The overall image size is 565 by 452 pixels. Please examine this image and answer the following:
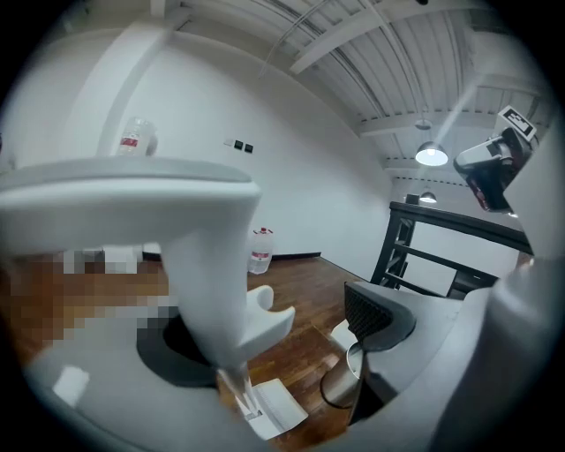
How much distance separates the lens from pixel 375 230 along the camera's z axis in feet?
13.54

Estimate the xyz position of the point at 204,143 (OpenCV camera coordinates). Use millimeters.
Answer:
(-811, -802, 1122)

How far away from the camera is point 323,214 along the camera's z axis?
2.33 metres

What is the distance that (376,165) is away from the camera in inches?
126.62

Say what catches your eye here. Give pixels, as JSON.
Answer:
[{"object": "pan", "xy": [280, 408]}]

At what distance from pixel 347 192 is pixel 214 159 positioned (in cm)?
249.0

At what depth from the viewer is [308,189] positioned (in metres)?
2.01

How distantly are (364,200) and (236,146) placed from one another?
3.20 metres

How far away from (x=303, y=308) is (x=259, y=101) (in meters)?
2.30

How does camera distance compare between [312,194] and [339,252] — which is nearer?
[312,194]

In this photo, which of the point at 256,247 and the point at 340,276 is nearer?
the point at 256,247

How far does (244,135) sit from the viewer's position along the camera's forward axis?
1.32 metres

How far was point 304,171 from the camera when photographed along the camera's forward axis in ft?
6.18

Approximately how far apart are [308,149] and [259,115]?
85.7 centimetres

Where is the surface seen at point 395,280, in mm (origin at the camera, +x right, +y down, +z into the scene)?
(629, 331, 593)

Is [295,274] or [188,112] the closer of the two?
[188,112]

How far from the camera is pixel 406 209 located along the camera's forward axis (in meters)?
0.57

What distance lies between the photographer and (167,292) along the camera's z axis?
2.531 ft
